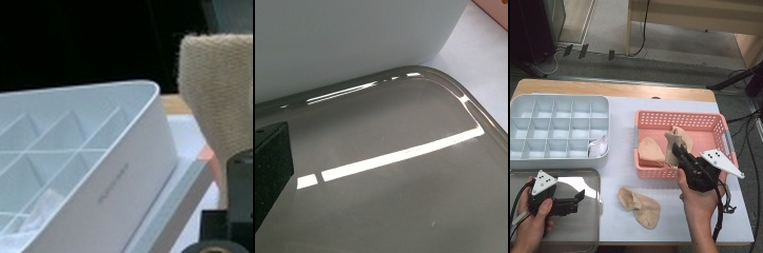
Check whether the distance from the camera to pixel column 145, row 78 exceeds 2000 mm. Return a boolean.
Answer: false
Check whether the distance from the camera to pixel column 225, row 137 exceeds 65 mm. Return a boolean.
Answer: true
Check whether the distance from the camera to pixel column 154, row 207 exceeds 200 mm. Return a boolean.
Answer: true
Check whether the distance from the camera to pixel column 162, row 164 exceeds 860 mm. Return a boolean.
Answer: false
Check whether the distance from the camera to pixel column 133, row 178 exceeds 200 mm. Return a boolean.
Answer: true
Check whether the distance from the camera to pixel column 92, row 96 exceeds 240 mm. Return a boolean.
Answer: true
